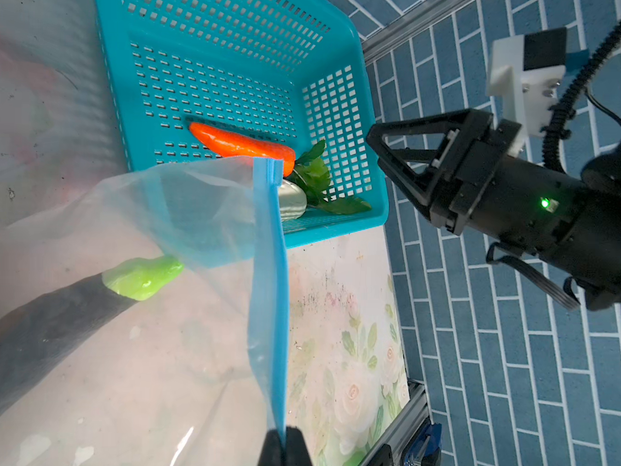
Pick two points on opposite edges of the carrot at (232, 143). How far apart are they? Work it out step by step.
Real span ≈ 13.2 cm
Endpoints: (189, 130), (294, 163)
Span in the image = √((294 - 189)² + (163 - 130)²) = 110 px
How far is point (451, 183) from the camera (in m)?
0.214
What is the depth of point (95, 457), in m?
0.243
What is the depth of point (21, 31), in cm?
24.4
